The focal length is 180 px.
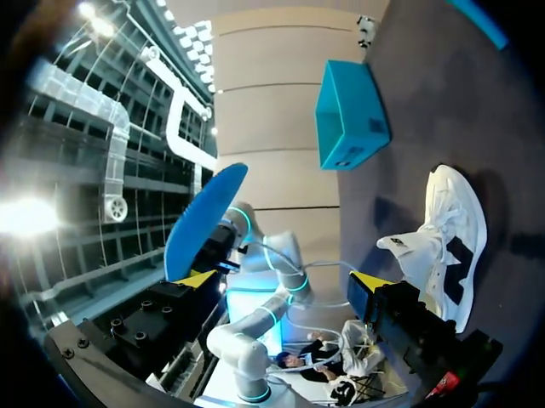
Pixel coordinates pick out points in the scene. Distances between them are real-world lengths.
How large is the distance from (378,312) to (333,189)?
70.04 inches

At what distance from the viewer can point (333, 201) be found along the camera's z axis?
174.2cm

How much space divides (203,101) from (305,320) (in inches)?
282.95

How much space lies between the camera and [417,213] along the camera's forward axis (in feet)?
1.046

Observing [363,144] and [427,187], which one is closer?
[427,187]

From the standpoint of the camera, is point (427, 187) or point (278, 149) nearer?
point (427, 187)

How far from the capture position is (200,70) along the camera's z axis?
13.988 feet

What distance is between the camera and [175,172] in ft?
18.443

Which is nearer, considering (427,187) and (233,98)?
(427,187)

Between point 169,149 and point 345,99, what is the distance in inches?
252.68

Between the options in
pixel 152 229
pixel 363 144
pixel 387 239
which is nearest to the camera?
pixel 387 239

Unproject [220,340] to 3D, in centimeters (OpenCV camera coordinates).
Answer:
(-19.1, 39.7, 40.9)

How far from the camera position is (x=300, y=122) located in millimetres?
1813

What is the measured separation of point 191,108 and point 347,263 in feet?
22.902

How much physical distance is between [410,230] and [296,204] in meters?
1.423

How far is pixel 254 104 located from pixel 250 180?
87.7 cm

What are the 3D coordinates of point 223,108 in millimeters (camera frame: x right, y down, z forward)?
(-706, -1174, 1763)

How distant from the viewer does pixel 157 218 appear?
493.1cm

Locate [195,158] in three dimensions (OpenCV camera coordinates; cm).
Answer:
(-312.4, -178.4, 558.5)

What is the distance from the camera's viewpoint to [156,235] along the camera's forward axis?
486.5cm

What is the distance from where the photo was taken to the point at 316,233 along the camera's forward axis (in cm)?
181.2

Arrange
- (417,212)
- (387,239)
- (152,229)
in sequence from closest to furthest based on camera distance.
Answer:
(387,239) < (417,212) < (152,229)

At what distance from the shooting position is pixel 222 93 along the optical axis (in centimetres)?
169.2
